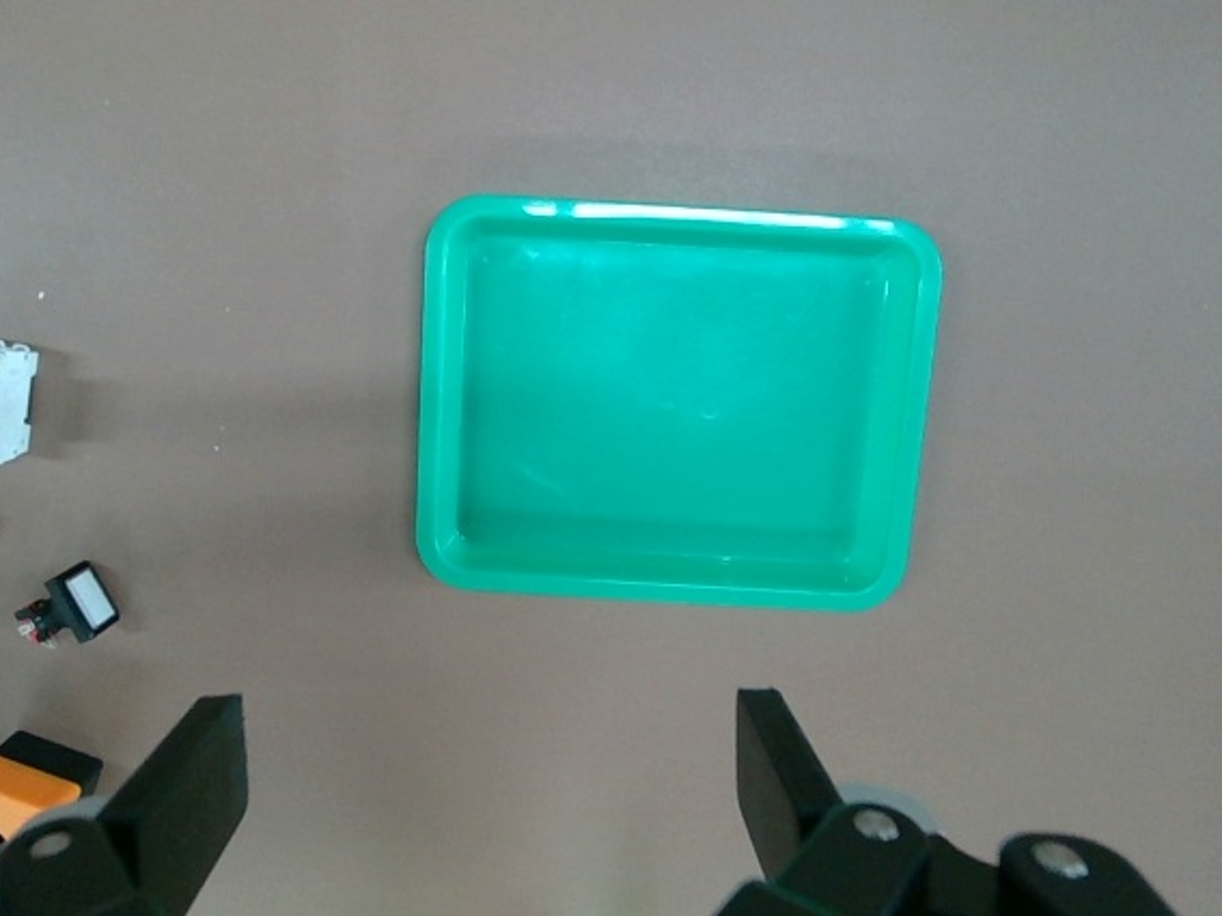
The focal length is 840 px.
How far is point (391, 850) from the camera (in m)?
0.627
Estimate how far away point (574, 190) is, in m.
0.551
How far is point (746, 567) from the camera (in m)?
0.578
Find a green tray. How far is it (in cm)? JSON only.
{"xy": [673, 397], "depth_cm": 57.1}
